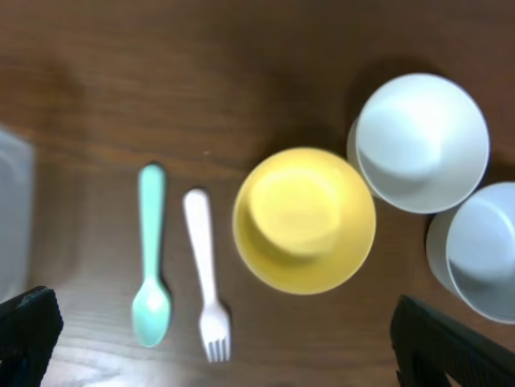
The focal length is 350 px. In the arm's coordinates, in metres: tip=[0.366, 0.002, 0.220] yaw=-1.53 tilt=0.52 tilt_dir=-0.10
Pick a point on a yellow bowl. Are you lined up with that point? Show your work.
Yellow bowl: at (303, 210)
Spot straight below the gripper: (201, 251)
Offset right in the image ~ 0.096 m
Offset up in the image ~ 0.038 m
Image right, in the arm's axes = (cos(yaw), sin(yaw)) = (cos(-1.53), sin(-1.53)) = (0.041, -0.999)
Image up, in the arm's axes = (-sin(yaw), cos(yaw)) = (0.999, 0.041)
Move = offset right * image right + offset up * image up = 0.096 * (0.041, -0.999) + 0.038 * (0.999, 0.041) = (0.042, -0.094) m
Target = tip + move = (0.366, 0.002) + (0.042, -0.094) = (0.408, -0.092) m
Distance to move = sqrt(0.042**2 + (-0.094)**2) = 0.103 m
Lined up (within 0.02 m)? 0.103 >= 0.02, so no
